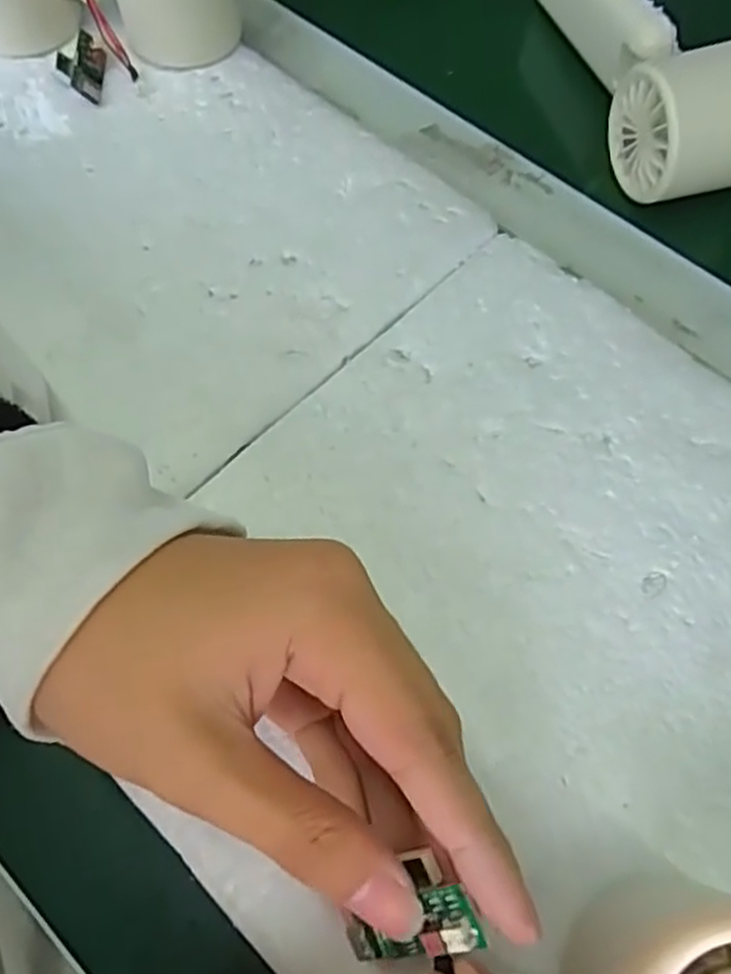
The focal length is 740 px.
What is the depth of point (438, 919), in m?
0.18
